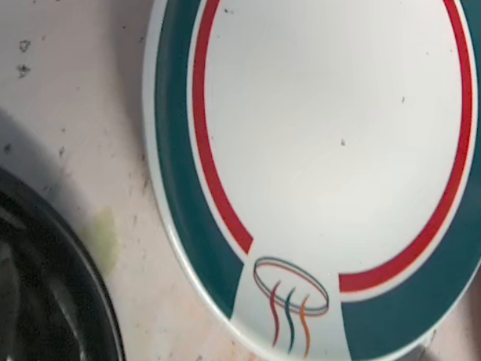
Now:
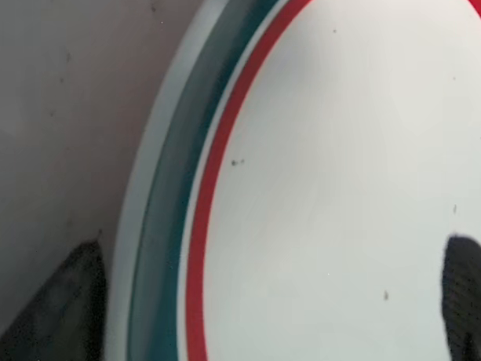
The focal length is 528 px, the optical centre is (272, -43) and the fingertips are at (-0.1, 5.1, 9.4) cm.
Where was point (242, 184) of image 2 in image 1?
[233, 28]
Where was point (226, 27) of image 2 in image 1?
out of view
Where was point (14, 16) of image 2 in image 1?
out of view
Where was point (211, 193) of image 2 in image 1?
[209, 26]
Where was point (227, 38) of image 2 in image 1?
out of view
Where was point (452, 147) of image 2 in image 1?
[401, 55]
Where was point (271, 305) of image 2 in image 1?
[255, 120]
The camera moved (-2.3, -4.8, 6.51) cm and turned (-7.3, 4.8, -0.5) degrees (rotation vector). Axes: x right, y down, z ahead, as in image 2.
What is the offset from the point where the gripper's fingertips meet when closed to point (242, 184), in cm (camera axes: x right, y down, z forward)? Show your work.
Match in image 1: (233, 28)
Lens distortion: small
With the camera's turn undone = (233, 28) rotated by (7.3, -4.8, 0.5) degrees = (188, -40)
Parallax in y = -40 - 184 = -224 px
Pixels from centre = -40 - (-43) = 3 px
Depth = (focal length * move down - pixels from centre * move ahead) / parallax = (528 * (-4.8) - 3 * 6.51) / (-224) = (-2534.4 - 19.53) / (-224) = -2553.93 / (-224) = 11.4 cm
Right of the camera: about -0.6 cm
Down from the camera: about 4.5 cm
From the fingertips = (right, down, depth) - fingertips = (-0.6, 4.5, 11.4) - (-0.1, 5.1, 9.4) = (-0.5, -0.6, 2.0) cm
Would closing now pinch that exact spot? no
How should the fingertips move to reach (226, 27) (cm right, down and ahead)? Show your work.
Match in image 1: out of view, so can't triangulate
Depth by eye: about 10.3 cm
Right of the camera = (x - centre x) * depth / focal length = (226 - 272) * 10.3 / 528 = -0.9 cm
Down from the camera = (y - centre y) * depth / focal length = (27 - (-43)) * 10.3 / 528 = 1.4 cm
From the fingertips = (right, down, depth) - fingertips = (-0.9, 1.4, 10.3) - (-0.1, 5.1, 9.4) = (-0.8, -3.7, 0.9) cm
Would closing now pinch that exact spot? no
